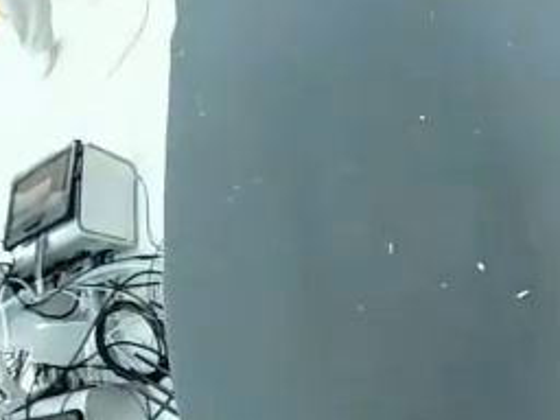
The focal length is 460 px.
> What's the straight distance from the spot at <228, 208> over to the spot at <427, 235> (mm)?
124 mm
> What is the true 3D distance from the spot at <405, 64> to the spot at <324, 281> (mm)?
142 mm
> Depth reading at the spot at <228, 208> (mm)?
290 mm
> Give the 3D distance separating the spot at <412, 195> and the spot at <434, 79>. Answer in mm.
77 mm
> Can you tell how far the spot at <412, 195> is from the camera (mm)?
247 mm
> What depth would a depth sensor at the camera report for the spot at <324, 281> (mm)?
253 mm
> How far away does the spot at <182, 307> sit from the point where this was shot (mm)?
287 mm
